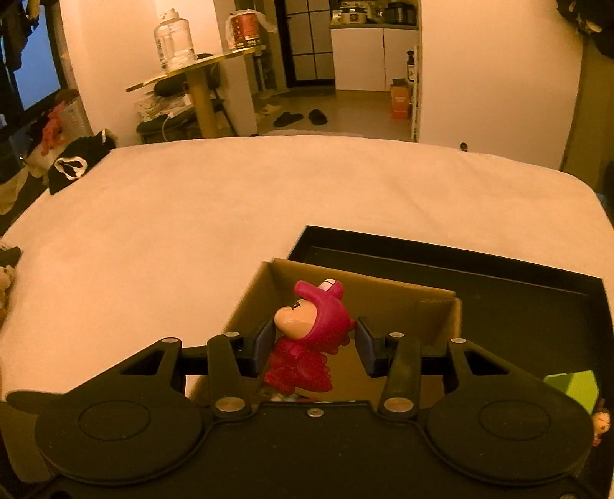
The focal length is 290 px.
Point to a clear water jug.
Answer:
(175,40)

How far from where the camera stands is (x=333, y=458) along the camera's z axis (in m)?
0.042

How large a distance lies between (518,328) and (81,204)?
0.966 meters

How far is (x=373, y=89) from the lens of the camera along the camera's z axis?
227.7 centimetres

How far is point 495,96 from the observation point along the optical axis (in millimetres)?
1070

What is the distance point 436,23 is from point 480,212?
1.185 metres

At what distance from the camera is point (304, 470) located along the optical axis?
0.039 metres

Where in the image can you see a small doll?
(601,420)

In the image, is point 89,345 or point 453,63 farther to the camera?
point 453,63

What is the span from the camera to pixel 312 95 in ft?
8.271

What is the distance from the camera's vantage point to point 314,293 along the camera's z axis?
126 mm

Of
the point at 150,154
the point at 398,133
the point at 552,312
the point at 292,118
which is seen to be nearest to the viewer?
the point at 552,312

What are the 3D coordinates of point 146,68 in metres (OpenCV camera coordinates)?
(-1.051, -1.165, 1.284)

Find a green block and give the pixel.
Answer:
(576, 388)

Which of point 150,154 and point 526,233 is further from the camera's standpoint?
point 150,154

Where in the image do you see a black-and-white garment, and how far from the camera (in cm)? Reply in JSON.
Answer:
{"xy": [77, 163], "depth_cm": 76.6}

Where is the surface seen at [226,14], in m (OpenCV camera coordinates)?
(-0.532, -1.448, 1.217)

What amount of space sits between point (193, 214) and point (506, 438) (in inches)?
20.02

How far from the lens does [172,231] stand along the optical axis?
44.0 centimetres

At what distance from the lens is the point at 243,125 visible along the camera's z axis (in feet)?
5.610

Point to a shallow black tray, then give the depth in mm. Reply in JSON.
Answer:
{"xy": [499, 307], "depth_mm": 268}

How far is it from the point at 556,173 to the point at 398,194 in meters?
0.430

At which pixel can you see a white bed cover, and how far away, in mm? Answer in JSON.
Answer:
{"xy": [192, 211], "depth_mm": 475}
